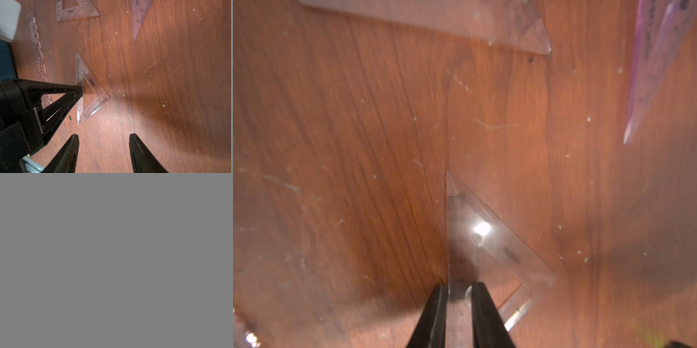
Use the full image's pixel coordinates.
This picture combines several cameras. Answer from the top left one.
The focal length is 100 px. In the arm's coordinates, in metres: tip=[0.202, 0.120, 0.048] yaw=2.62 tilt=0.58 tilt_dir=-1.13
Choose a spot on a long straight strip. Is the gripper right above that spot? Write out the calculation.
Long straight strip: at (38, 52)
Where the gripper would land: (120, 121)
Offset right in the picture: about -0.180 m
Offset up in the picture: about 0.097 m
Picture right, in the arm's axes = (cos(yaw), sin(yaw)) = (cos(2.62), sin(2.62)) = (-0.867, 0.498)
Picture up, in the arm's axes = (-sin(yaw), cos(yaw)) = (-0.498, -0.867)
Move = offset right * picture right + offset up * picture up = -0.180 * (-0.867, 0.498) + 0.097 * (-0.498, -0.867) = (0.108, -0.174) m
New position = tip + move = (0.202, 0.120) + (0.108, -0.174) = (0.310, -0.054) m
Length of the move = sqrt(0.108^2 + (-0.174)^2) = 0.205 m
Lined up (within 0.02 m)? 0.205 >= 0.02, so no
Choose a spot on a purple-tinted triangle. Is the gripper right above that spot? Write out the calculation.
Purple-tinted triangle: at (140, 15)
Where the gripper would land: (120, 121)
Offset right in the picture: about 0.019 m
Offset up in the picture: about 0.117 m
Picture right, in the arm's axes = (cos(yaw), sin(yaw)) = (cos(2.62), sin(2.62)) = (-0.867, 0.498)
Picture up, in the arm's axes = (-sin(yaw), cos(yaw)) = (-0.498, -0.867)
Move = offset right * picture right + offset up * picture up = 0.019 * (-0.867, 0.498) + 0.117 * (-0.498, -0.867) = (-0.075, -0.092) m
New position = tip + move = (0.202, 0.120) + (-0.075, -0.092) = (0.127, 0.028) m
Length of the move = sqrt((-0.075)^2 + (-0.092)^2) = 0.119 m
Lined up (within 0.02 m)? 0.119 >= 0.02, so no
